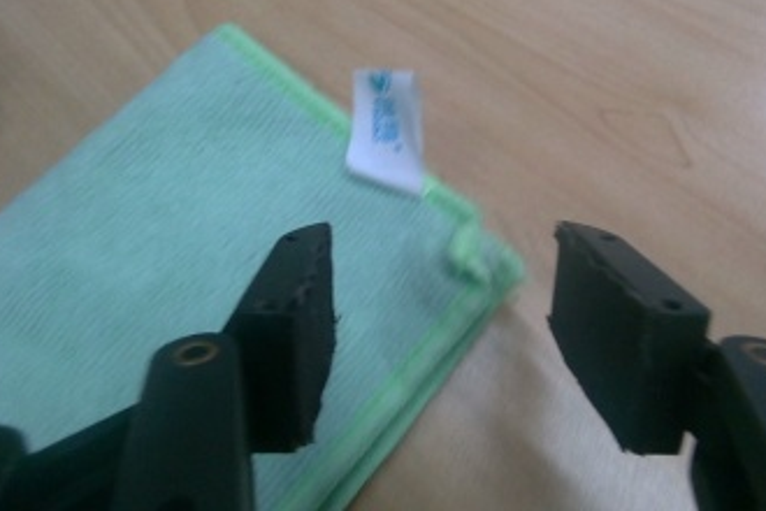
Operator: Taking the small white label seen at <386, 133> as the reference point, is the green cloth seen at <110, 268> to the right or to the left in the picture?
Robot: Left
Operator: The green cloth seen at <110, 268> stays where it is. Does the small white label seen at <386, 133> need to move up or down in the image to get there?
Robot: Down
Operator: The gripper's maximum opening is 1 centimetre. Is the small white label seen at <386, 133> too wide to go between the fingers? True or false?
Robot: True
